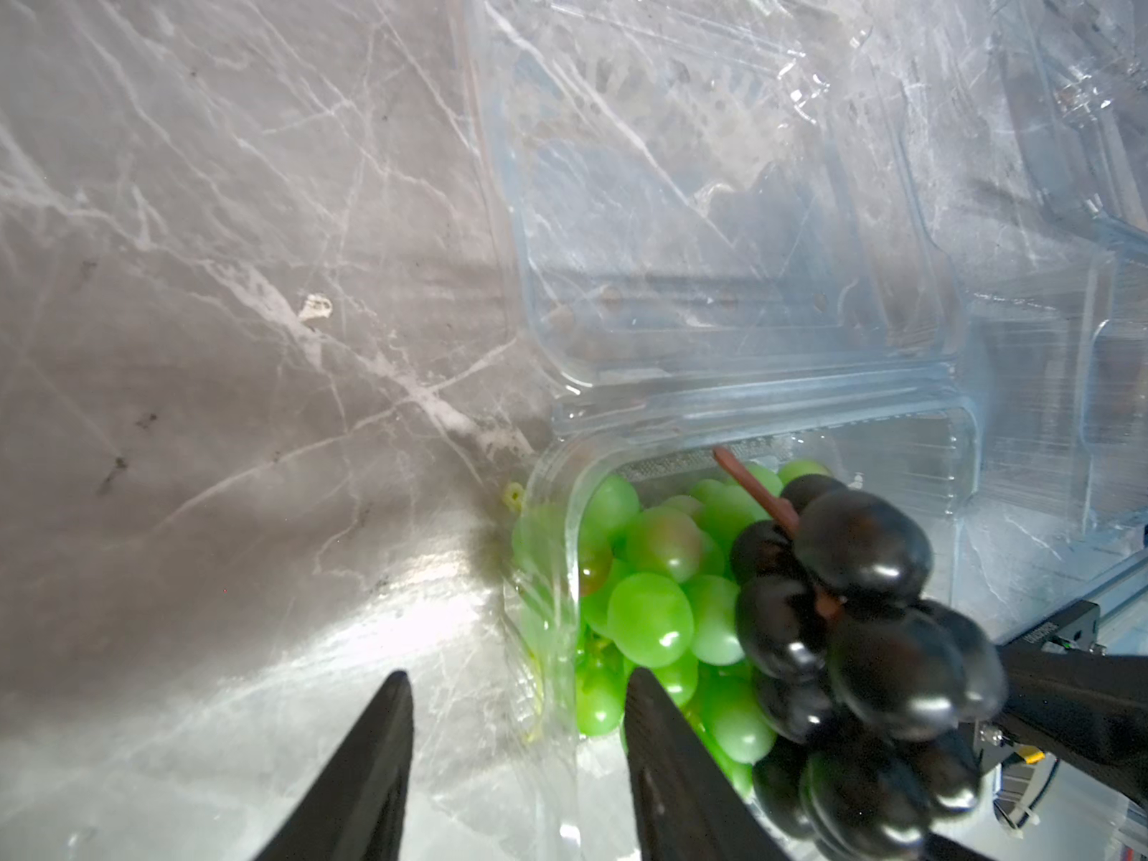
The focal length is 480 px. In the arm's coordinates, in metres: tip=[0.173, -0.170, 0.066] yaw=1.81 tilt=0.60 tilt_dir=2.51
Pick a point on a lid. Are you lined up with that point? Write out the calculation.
Lid: pixel (708, 224)
Going straight down, the gripper lands at: (440, 592)
Error right in the image ≈ 0.101 m
Error up in the image ≈ 0.110 m
Image right, in the arm's axes = (cos(yaw), sin(yaw)) = (cos(1.81), sin(1.81)) = (-0.237, 0.972)
Image up, in the arm's axes = (-sin(yaw), cos(yaw)) = (-0.972, -0.237)
Move = error right · image right + error up · image up = 0.101 · (-0.237, 0.972) + 0.110 · (-0.972, -0.237) = (-0.131, 0.072) m
Target = tip + move = (0.173, -0.170) + (-0.131, 0.072) = (0.042, -0.098) m
Length of the move = √((-0.131)² + 0.072²) = 0.149 m
Lined up (within 0.02 m)? 0.149 ≥ 0.02, so no
